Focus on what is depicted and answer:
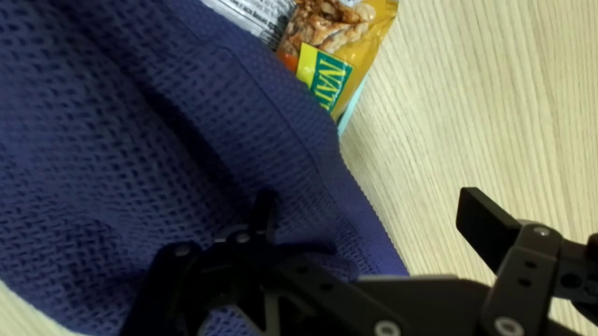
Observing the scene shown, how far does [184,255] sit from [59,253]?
0.073 metres

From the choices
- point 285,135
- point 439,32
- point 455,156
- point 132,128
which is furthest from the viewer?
point 455,156

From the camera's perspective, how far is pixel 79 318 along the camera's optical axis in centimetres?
13.8

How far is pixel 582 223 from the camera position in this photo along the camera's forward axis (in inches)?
9.86

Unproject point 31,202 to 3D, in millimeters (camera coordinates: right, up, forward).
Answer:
(-108, -15, 136)

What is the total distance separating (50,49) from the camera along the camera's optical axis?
0.106m

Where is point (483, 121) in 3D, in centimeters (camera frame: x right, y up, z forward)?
(11.5, 2.7, 21.7)

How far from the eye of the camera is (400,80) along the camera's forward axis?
0.661 feet

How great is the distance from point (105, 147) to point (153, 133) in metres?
0.016

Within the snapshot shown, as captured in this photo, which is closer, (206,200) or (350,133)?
(206,200)

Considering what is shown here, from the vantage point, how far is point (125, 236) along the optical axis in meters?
0.143

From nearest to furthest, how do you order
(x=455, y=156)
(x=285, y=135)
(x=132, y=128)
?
1. (x=132, y=128)
2. (x=285, y=135)
3. (x=455, y=156)

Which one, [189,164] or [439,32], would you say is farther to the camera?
[439,32]

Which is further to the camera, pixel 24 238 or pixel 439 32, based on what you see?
pixel 439 32

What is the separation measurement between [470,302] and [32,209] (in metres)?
0.160

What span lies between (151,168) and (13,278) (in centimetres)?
7.4

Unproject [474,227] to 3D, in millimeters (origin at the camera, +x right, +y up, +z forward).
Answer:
(71, -26, 140)

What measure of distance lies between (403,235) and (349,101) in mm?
114

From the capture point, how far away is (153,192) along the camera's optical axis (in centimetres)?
12.7

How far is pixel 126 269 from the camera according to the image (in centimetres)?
14.8

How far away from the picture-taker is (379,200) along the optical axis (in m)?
0.222

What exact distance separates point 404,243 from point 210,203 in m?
0.148

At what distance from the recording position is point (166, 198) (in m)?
0.129
